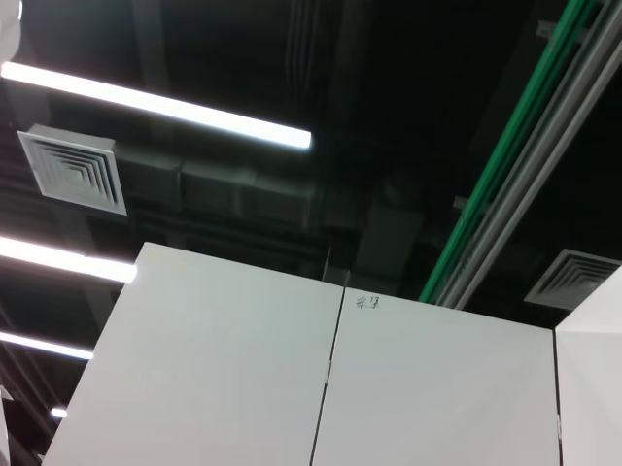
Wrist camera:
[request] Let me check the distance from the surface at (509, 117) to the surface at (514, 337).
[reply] About 5.1ft.
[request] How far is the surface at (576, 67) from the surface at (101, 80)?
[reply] About 6.6ft.
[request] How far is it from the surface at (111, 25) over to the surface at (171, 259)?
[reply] About 5.9ft.
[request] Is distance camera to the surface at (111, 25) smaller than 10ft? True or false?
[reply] True.
